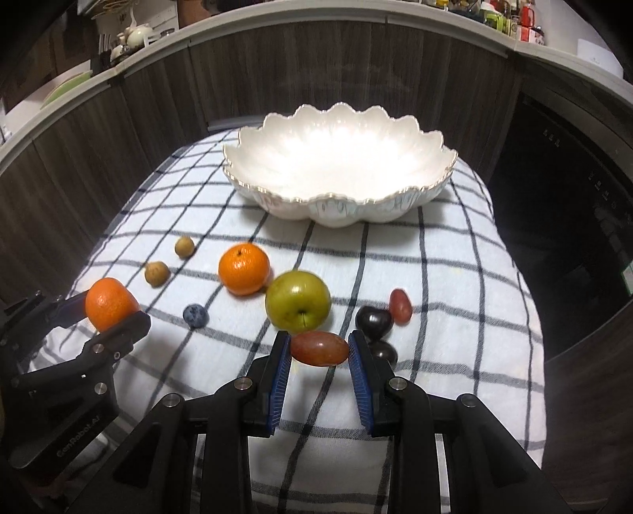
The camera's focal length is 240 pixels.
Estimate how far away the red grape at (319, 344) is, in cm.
11.7
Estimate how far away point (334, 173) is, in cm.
31.6
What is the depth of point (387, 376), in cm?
7.8
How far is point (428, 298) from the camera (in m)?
0.196
